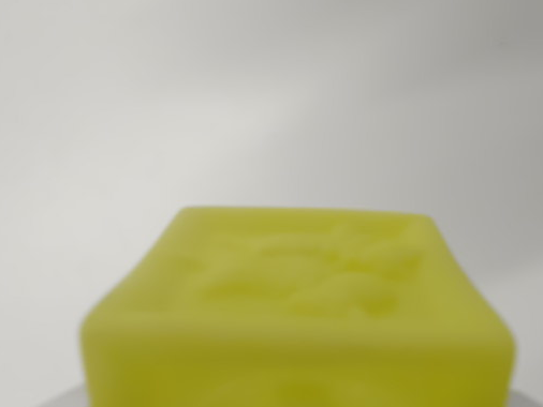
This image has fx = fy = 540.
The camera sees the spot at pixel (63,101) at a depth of 31 cm.
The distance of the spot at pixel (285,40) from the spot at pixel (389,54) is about 6 cm.
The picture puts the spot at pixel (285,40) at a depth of 29 cm.
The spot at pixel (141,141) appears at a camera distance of 31 cm.
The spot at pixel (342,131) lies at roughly 30 cm from the camera.
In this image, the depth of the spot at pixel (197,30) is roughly 29 cm.
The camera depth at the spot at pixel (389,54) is 29 cm.
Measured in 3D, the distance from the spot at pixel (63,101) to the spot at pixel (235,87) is 9 cm.
